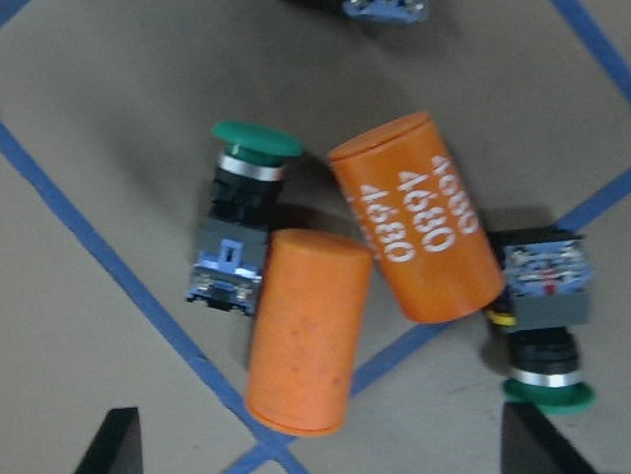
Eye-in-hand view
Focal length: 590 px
* **the green button at pixel (260, 145) ahead of fingertips along the approach axis:** 80 mm
* **the green button at pixel (260, 145) left/right from fingers:** 17 mm to the left
* **Image up/down needed from the gripper's centerline for the green button at pixel (260, 145):** up
